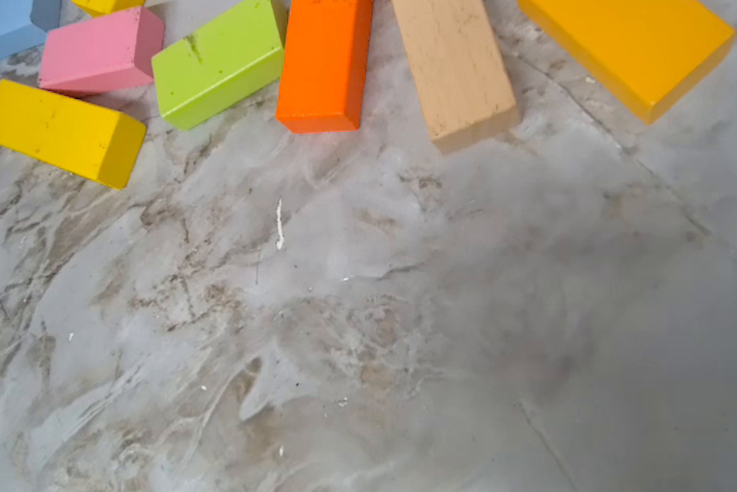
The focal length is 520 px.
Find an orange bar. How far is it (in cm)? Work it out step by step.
Position in the image: (321, 96)
Edge pixels: (292, 3), (371, 14)
Apparent size = √((371 − 292)² + (14 − 3)²) = 80 px
Physical size ≈ 3.1 cm
Depth = focal length × physical size / apparent size = 520 × 3.1 / 80 = 20.1 cm
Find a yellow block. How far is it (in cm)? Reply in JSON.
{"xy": [645, 39], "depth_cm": 15.1}
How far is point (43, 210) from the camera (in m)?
0.250
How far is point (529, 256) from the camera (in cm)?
16.4
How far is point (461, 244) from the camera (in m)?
0.173
